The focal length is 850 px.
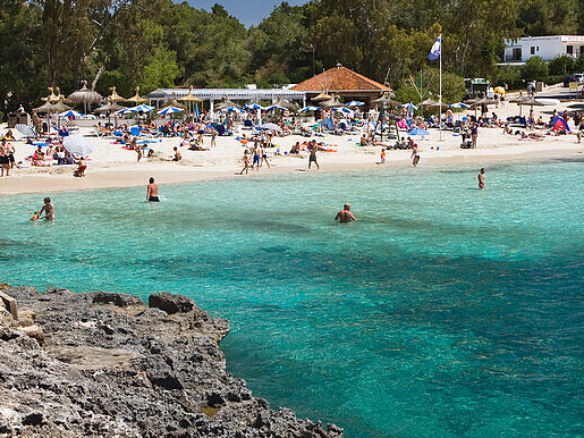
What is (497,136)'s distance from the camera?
51.3 metres

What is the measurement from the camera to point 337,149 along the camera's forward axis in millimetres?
44301

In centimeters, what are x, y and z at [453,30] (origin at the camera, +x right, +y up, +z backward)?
(1224, 1435, -6352)

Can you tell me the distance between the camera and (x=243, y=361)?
12.2m

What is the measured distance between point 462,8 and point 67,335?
5571cm

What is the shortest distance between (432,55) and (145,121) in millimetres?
18248

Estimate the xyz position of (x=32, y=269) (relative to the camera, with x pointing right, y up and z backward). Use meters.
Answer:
(-5.55, -1.06, -18.73)

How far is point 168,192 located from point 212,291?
50.7 feet

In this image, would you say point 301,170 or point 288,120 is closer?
point 301,170

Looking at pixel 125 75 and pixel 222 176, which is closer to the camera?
pixel 222 176

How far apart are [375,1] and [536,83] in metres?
19.0

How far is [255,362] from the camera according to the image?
12.2m

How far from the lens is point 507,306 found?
1490 centimetres

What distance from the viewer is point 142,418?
349 inches

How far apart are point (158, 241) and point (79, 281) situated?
485cm

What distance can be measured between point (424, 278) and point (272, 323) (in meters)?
4.29

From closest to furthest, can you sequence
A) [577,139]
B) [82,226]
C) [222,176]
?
[82,226], [222,176], [577,139]

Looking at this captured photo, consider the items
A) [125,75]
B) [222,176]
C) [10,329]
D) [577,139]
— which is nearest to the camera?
[10,329]

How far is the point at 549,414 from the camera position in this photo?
10.2m

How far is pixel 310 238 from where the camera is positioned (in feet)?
72.2

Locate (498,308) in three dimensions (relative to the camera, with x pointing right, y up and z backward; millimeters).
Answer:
(3616, -1552, -14841)

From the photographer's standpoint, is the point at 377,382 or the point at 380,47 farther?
the point at 380,47

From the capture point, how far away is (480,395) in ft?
35.3
